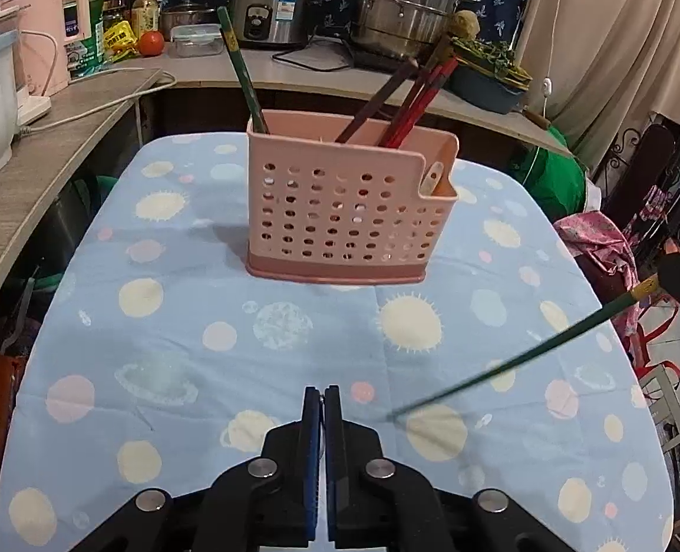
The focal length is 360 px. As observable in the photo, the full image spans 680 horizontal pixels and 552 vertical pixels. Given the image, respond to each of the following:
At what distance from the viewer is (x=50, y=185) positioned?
29.5 cm

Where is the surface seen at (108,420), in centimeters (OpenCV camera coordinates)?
(-17.7, 10.8, 21.9)

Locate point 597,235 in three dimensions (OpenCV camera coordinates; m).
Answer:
(0.887, -0.154, 1.013)

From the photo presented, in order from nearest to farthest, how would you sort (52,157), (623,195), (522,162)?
(52,157) → (522,162) → (623,195)

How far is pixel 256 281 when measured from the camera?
1.119 feet

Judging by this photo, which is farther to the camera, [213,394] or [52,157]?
[52,157]

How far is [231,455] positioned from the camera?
22.7 centimetres

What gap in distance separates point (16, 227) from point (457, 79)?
3.295 ft

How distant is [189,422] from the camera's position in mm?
236

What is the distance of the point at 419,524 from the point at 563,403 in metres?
0.34

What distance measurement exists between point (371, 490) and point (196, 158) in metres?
0.51

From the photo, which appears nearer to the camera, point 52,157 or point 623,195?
point 52,157

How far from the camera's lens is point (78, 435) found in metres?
0.20

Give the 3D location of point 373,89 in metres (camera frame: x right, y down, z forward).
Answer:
(0.080, -0.421, 0.738)

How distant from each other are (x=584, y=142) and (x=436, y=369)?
1473 millimetres

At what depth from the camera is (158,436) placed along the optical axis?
0.22 meters

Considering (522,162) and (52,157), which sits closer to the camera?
(52,157)

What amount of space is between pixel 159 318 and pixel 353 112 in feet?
2.32

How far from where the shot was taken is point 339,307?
33.7 centimetres

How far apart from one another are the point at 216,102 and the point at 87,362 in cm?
73.2

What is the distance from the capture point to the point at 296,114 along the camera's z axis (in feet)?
0.96

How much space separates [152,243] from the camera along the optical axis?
1.149 feet

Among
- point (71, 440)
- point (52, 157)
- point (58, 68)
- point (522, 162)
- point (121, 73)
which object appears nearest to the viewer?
point (71, 440)
